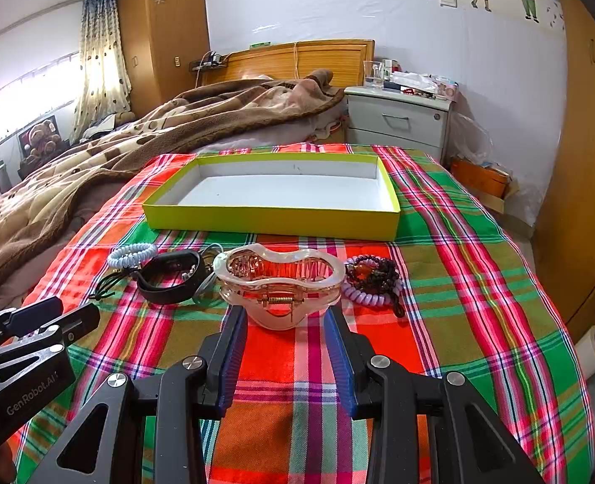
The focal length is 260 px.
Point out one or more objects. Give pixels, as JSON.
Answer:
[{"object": "lilac spiral hair tie", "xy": [365, 296]}]

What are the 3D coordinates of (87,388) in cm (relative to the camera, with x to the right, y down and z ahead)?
(-15.1, 10.6, 11.7)

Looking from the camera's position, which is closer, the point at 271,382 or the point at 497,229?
the point at 271,382

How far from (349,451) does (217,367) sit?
9.6 centimetres

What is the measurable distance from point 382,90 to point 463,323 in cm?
94.1

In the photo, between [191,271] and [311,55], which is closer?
[191,271]

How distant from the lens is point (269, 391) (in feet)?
0.436

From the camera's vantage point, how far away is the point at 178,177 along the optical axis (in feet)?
1.088

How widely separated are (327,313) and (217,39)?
241.5 cm

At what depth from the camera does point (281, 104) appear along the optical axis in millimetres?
1017

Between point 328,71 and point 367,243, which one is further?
point 328,71

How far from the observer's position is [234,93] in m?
1.240

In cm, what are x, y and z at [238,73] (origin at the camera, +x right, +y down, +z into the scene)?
(-41.9, -125.0, 157.3)

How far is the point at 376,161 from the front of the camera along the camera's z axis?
33.8 cm

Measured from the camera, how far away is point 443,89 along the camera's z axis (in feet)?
2.801

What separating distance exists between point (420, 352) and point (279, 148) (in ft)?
1.350

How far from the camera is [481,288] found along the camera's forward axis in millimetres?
187

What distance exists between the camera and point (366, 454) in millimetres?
101
